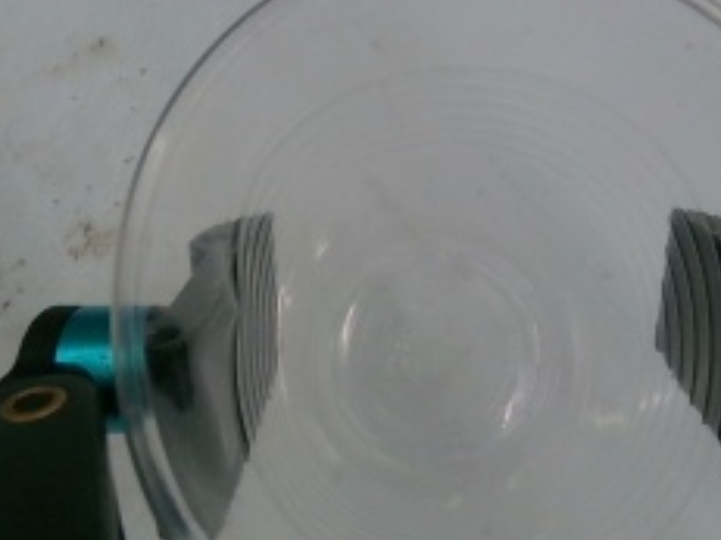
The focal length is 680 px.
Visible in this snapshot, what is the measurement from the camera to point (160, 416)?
64 mm

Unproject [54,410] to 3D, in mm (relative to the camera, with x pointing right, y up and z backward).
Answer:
(-32, -15, -74)

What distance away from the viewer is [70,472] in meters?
0.065

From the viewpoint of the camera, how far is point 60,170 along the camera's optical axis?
0.754 feet

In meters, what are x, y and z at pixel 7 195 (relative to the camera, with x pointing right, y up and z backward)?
(-0.115, 0.025, -0.227)

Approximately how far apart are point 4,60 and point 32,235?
7.1cm

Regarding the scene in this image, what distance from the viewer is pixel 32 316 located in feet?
0.699

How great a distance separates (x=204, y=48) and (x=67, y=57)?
4.9 centimetres

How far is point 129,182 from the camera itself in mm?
228

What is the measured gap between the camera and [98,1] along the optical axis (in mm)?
253

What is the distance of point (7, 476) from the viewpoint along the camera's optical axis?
0.211 ft

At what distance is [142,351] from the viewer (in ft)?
0.204

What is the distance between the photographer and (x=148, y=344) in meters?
0.062

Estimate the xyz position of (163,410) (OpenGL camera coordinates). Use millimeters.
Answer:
(-18, -13, -64)
